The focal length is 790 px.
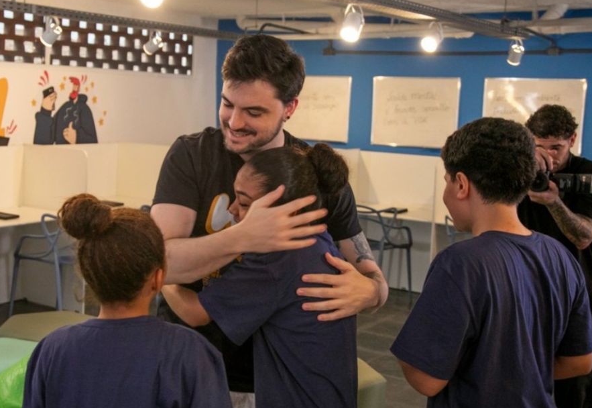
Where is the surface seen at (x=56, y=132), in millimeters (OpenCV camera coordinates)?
(-2059, -614, 6755)

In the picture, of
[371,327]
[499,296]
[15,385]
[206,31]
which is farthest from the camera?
[206,31]

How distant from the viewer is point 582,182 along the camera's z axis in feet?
8.74

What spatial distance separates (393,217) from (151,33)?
9.09 ft

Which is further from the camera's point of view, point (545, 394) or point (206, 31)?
point (206, 31)

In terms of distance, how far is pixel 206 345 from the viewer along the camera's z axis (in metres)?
1.44

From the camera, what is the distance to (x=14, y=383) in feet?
8.52

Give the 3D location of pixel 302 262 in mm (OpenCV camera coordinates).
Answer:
(12, 115, 1560)

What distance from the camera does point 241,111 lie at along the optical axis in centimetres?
173

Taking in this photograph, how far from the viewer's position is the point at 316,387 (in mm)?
1552

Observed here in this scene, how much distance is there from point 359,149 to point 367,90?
1.91ft

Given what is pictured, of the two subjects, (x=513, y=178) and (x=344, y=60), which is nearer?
(x=513, y=178)

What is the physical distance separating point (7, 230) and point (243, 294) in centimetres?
507

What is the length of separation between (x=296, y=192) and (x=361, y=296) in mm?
260

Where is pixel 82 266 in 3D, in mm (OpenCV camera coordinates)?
(-394, 114, 1443)

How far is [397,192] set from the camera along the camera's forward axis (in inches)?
289

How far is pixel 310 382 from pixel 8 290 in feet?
17.2

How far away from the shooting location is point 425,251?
717 cm

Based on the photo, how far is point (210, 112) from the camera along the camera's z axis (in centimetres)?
860

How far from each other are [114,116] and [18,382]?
5.06 meters

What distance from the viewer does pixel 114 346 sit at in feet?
4.54

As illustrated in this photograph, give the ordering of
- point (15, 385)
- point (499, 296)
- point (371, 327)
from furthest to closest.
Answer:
point (371, 327)
point (15, 385)
point (499, 296)

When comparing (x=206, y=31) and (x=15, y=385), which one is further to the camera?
(x=206, y=31)
